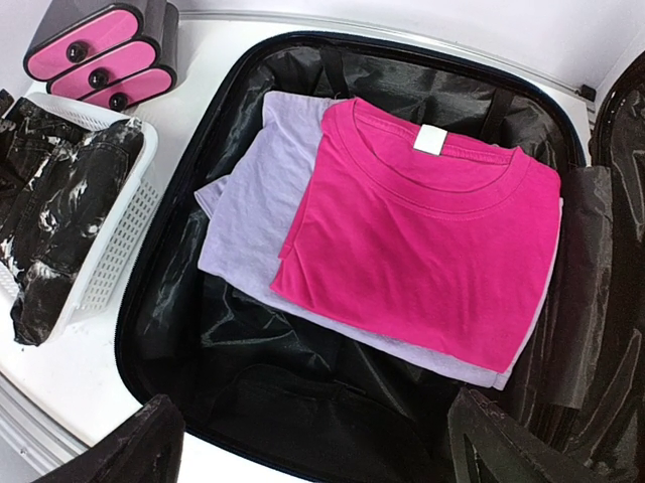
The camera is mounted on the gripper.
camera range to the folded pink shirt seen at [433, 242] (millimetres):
276
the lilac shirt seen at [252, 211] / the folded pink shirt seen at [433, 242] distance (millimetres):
165
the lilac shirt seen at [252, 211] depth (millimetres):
319
